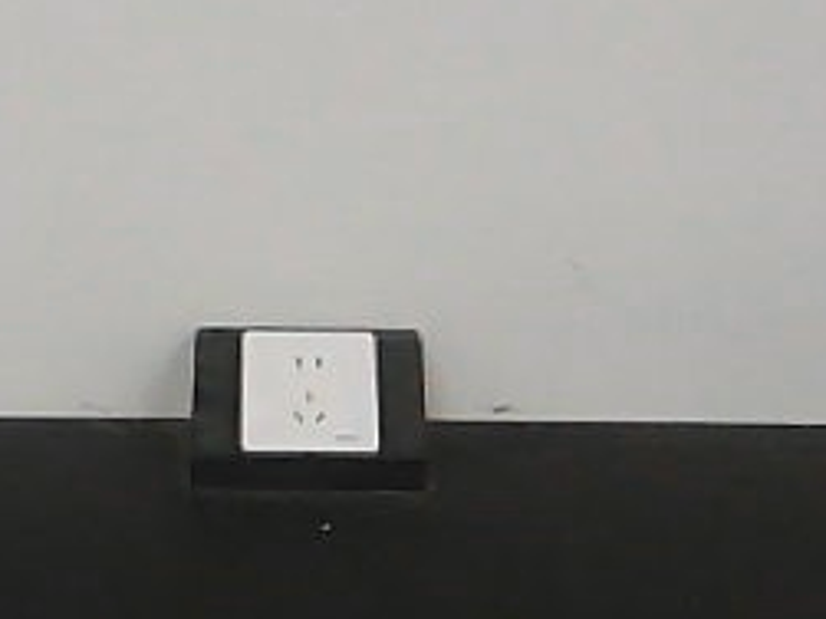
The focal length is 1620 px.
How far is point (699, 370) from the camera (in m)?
1.062
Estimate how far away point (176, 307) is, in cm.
105.3
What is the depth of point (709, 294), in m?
1.038
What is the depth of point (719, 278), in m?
1.034
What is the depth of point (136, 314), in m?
1.054
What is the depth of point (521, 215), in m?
1.018
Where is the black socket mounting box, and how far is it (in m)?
(403, 462), 0.991 m
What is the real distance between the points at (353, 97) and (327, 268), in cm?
11.5
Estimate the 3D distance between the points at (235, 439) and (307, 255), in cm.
13.0
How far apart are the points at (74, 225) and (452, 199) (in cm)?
23.9
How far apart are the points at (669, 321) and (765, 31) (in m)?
0.192
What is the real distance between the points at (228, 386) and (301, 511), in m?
0.092
